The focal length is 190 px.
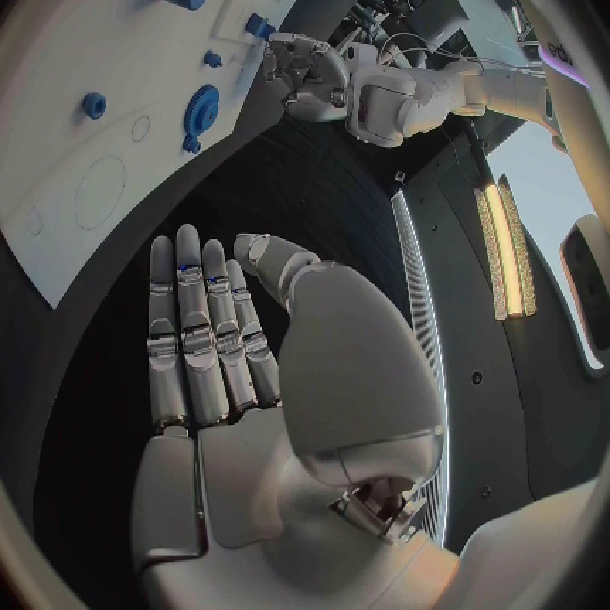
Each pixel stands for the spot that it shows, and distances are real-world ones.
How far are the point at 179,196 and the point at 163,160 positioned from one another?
13.0 cm

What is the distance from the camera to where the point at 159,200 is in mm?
232

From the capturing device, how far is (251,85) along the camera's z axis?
25.7cm

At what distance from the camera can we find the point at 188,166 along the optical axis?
267 mm

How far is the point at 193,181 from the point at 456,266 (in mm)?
2229

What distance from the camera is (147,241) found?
25.4cm

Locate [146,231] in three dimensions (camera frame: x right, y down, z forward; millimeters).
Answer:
(-257, -94, 233)

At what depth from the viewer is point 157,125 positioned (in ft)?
0.413

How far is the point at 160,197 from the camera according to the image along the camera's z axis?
0.768ft

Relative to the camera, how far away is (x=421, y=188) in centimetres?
236.1

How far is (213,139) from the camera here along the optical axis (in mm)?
265

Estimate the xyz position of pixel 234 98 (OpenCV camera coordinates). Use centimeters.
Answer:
(-11.7, -27.9, 23.2)

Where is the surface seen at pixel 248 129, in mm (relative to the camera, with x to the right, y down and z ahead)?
(-150, -380, 414)

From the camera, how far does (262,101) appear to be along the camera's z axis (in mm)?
367

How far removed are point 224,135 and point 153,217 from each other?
0.618ft

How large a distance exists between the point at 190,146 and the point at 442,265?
2.303m

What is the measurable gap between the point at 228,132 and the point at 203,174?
0.093 metres

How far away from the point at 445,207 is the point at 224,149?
102.18 inches
